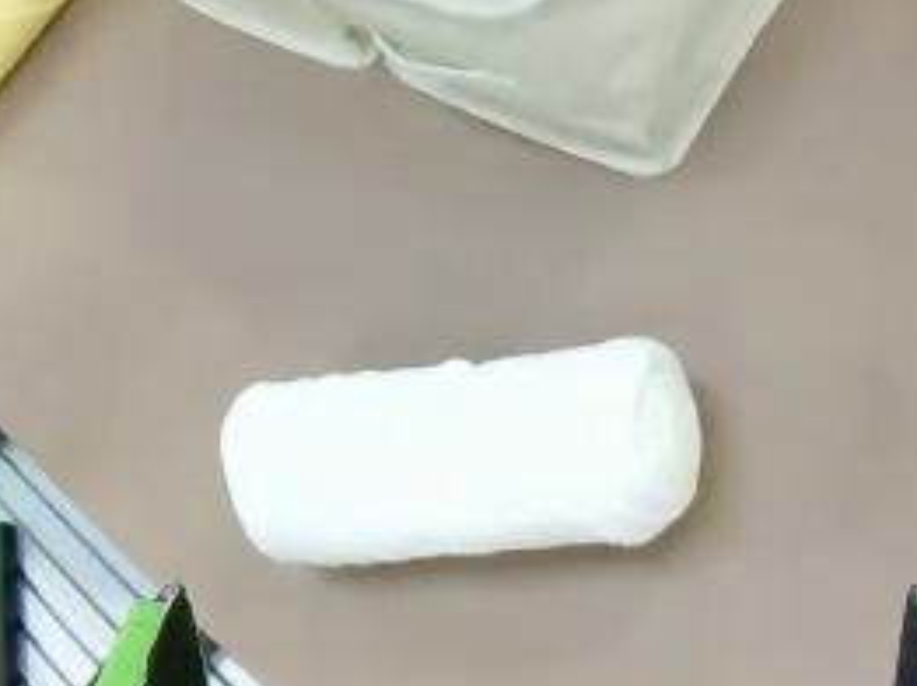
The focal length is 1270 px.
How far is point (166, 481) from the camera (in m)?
0.702
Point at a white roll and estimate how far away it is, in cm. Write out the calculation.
Position in the image: (540, 449)
Edge pixels: (455, 362), (468, 554)
Size in the image = sqrt((468 - 455)^2 + (554 - 362)^2) = 192 px
Physical size ≈ 8.3 cm
Depth = focal length * physical size / size in the image = 1270 * 8.3 / 192 = 54.9 cm
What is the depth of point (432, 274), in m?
0.670
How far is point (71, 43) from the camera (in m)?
0.929
